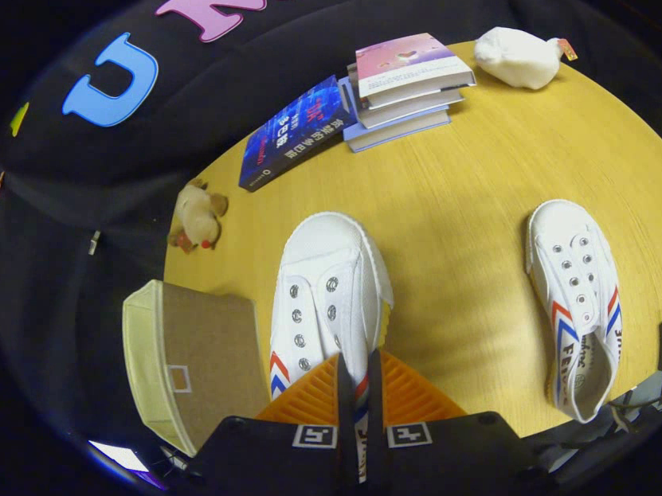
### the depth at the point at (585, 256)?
about 14.3 cm

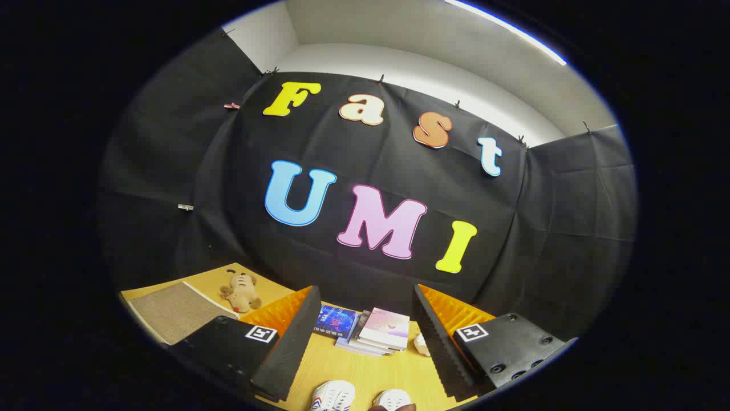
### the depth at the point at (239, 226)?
about 85.8 cm

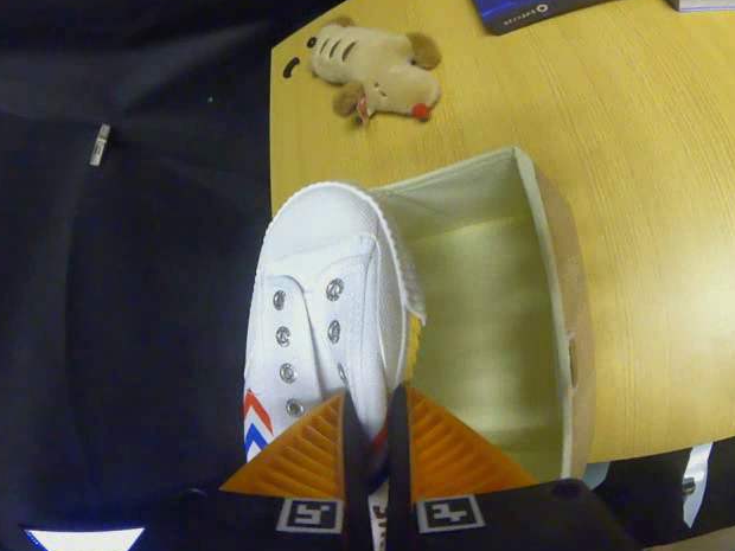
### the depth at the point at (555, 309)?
about 18.5 cm

